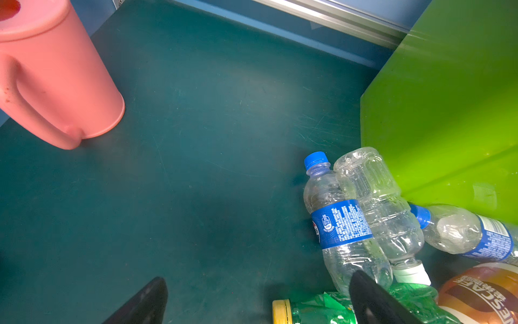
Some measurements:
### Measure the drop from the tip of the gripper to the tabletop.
about 12.2 centimetres

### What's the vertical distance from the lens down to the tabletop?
about 22.7 centimetres

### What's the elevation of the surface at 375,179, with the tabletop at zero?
about 5.3 centimetres

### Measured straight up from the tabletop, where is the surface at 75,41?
about 9.3 centimetres

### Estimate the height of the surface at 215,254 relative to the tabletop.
about 0.0 centimetres

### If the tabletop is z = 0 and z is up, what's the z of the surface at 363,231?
about 5.1 centimetres

